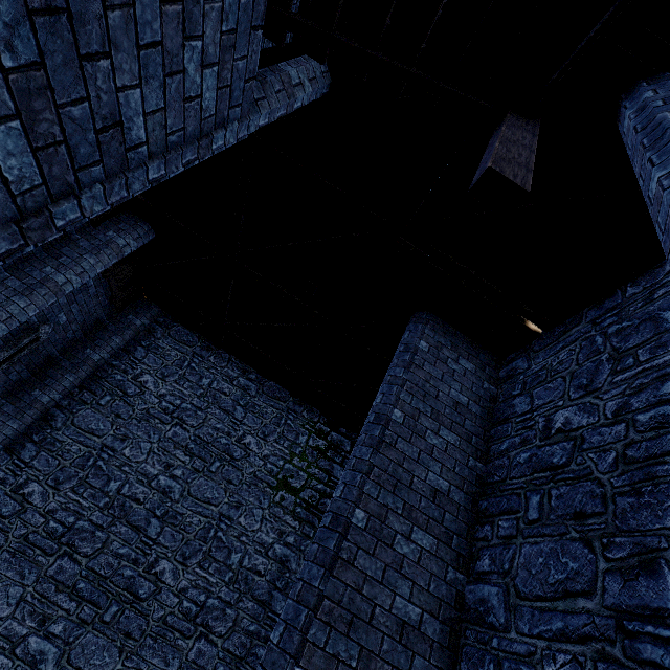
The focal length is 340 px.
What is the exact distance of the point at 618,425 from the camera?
346 centimetres

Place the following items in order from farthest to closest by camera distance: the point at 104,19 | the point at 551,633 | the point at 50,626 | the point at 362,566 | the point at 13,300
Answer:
the point at 50,626
the point at 13,300
the point at 362,566
the point at 551,633
the point at 104,19

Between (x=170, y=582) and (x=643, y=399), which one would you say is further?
(x=170, y=582)

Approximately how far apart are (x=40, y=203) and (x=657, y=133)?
4101 millimetres

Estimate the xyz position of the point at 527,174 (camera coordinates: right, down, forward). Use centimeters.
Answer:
(148, -124, 259)

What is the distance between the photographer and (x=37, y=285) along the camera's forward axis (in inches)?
255

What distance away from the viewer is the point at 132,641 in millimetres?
7070

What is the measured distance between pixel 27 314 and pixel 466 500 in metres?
8.25

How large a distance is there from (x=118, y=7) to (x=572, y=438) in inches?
208

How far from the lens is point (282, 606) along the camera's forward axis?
8.16 meters

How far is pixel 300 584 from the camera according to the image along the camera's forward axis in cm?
362

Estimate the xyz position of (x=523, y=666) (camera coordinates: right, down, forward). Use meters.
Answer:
(1.66, 2.91, 2.94)

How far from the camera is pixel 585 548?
3053mm

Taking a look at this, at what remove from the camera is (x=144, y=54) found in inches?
77.9

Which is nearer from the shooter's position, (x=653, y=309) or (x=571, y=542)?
(x=571, y=542)

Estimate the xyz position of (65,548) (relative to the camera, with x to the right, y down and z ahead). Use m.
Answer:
(-5.99, 4.73, 7.44)

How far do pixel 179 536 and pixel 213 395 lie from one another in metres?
3.73

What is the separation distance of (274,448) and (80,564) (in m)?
4.96

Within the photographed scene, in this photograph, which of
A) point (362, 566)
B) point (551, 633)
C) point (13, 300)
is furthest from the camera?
point (13, 300)

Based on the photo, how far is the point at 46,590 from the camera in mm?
7012

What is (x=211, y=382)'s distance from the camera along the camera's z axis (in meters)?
10.5

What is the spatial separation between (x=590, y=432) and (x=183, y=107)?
4.97 metres

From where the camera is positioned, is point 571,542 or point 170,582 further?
point 170,582
